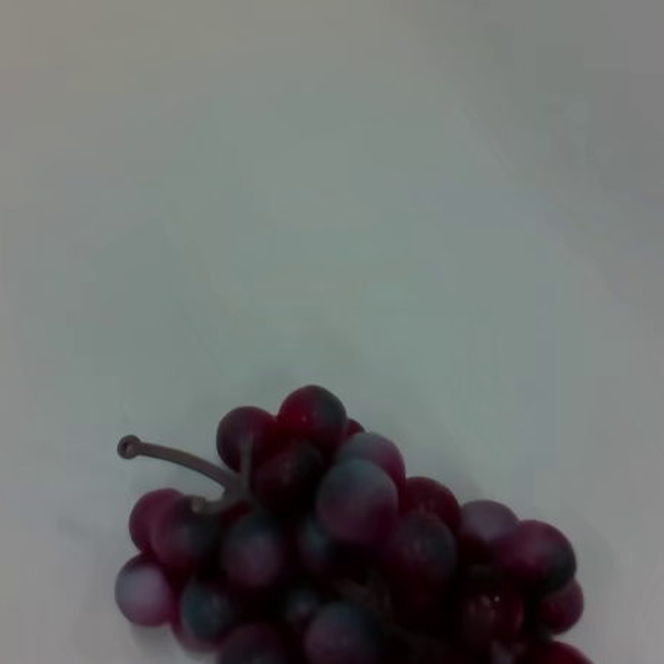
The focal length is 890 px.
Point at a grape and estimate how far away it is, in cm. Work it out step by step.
Pixel: (357, 586)
Edges: (134, 545), (570, 545)
Apparent span = 570 − 134 = 436 px
True span ≈ 10.5 cm
Depth = focal length × true span ÷ apparent span = 890 × 10.5 ÷ 436 = 21.4 cm
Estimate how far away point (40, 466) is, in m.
0.262
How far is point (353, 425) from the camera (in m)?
0.238
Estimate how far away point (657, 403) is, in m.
0.260
